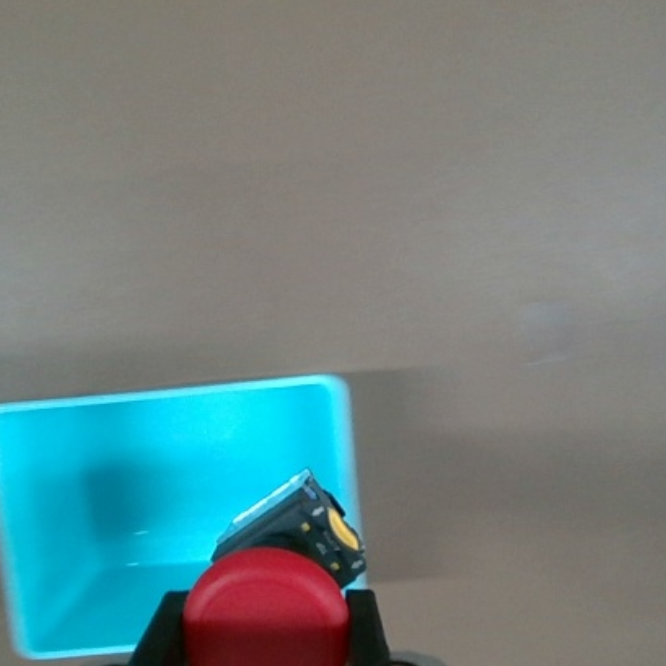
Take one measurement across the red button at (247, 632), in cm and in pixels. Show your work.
Physical size: about 3.6 cm
Endpoints: (184, 632), (347, 632)
Size in the image = 347 - 184 = 163 px
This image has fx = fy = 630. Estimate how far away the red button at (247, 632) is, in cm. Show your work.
Distance = focal length * physical size / size in the image = 630 * 3.6 / 163 = 13.9 cm
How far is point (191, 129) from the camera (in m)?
0.30
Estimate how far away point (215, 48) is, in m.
0.29
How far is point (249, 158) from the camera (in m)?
0.30
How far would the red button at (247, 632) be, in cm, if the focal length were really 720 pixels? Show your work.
Distance = focal length * physical size / size in the image = 720 * 3.6 / 163 = 15.9 cm
